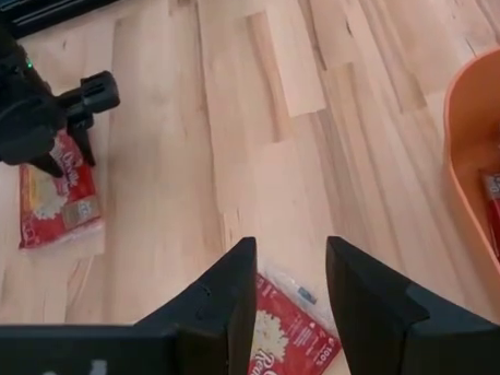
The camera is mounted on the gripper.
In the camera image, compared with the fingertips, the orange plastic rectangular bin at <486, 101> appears higher.
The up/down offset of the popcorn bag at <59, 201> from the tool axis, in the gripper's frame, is 11 cm down.
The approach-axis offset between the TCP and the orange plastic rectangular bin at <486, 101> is 17 cm.
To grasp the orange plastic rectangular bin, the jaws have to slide right.
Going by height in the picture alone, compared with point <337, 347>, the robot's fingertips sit higher.
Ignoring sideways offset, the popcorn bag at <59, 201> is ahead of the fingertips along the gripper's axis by 30 cm.
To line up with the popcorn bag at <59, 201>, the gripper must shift left.
